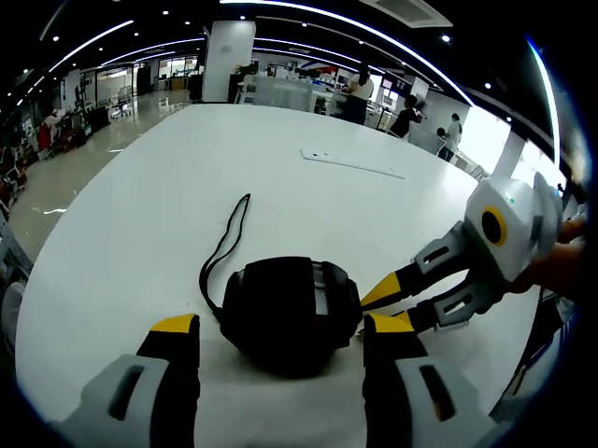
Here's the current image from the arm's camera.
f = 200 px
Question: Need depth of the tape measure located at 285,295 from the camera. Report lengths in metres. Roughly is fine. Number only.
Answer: 0.09

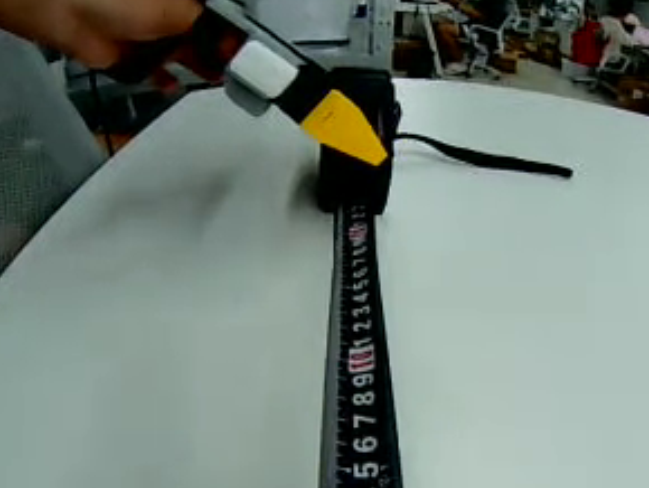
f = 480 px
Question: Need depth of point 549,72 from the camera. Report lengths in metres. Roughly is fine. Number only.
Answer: 4.82

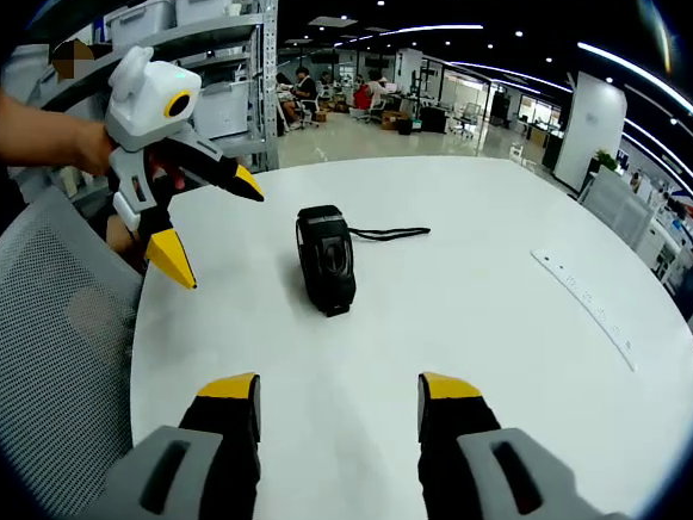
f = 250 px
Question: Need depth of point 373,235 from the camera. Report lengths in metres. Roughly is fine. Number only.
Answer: 0.36

